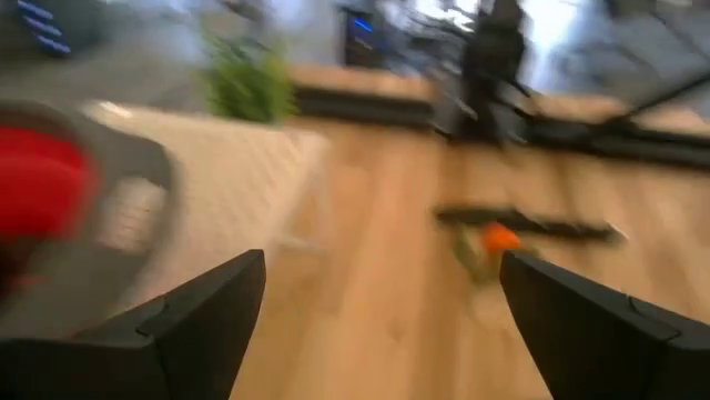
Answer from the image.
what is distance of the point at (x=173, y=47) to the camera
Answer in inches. 112
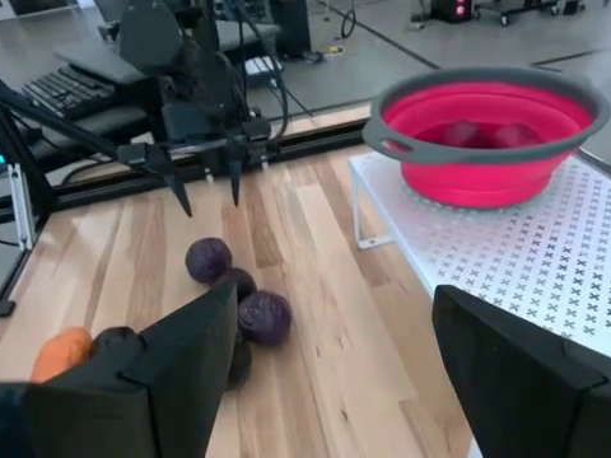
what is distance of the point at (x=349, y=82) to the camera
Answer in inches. 139
